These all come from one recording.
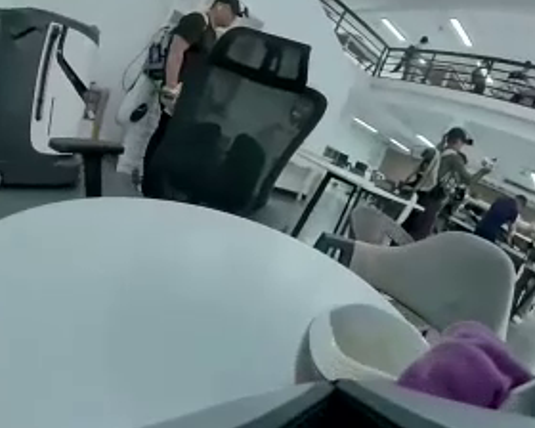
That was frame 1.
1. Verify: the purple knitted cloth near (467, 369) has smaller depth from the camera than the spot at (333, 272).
yes
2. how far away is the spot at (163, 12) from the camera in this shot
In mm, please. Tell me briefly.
Its depth is about 2597 mm.
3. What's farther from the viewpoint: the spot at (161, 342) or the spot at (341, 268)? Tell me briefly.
The spot at (341, 268) sits farther back.
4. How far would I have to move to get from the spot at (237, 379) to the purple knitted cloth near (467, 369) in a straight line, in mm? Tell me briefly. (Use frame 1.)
Roughly 166 mm in a straight line.
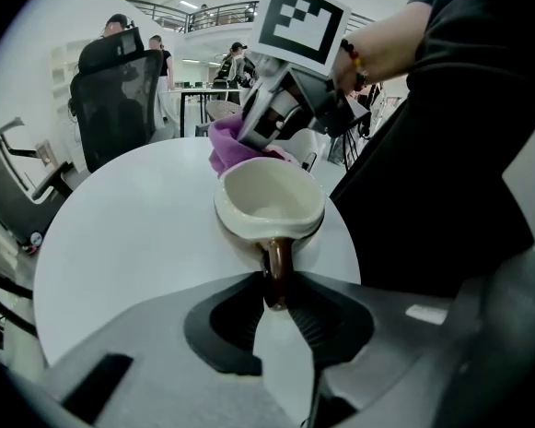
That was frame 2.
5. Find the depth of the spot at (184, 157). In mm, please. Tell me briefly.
About 250 mm.
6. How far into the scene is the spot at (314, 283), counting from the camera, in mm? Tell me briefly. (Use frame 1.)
Close to 376 mm.
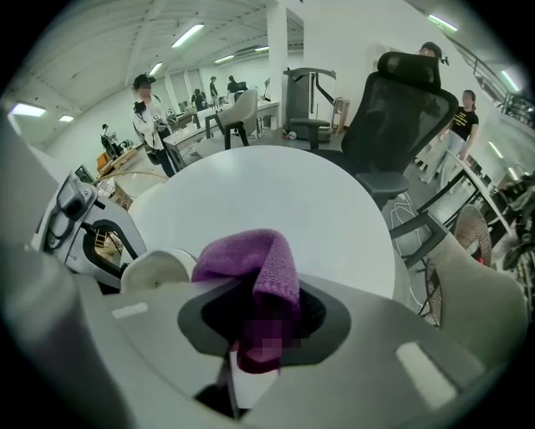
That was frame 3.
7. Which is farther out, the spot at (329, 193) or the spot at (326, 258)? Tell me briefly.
Looks like the spot at (329, 193).
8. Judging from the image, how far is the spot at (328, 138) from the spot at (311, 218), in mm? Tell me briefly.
About 2156 mm.
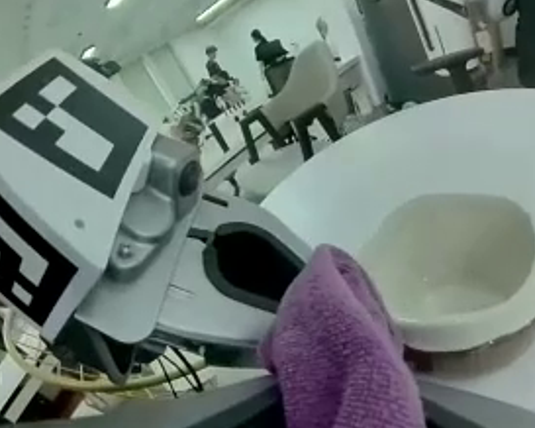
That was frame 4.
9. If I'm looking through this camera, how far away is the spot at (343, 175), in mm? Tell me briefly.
Somewhere near 383 mm.
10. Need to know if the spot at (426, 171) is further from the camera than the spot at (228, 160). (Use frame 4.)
no
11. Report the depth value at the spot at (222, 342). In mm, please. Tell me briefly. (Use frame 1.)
It's 241 mm away.
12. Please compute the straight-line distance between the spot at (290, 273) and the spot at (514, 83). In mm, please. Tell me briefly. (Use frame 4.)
About 2625 mm.
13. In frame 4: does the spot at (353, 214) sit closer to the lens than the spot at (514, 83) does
yes
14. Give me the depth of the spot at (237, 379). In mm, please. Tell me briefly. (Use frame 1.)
Estimated at 208 mm.
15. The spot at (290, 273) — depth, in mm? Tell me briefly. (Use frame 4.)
178 mm or so.
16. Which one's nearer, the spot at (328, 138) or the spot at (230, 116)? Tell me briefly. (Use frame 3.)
Closer: the spot at (230, 116)
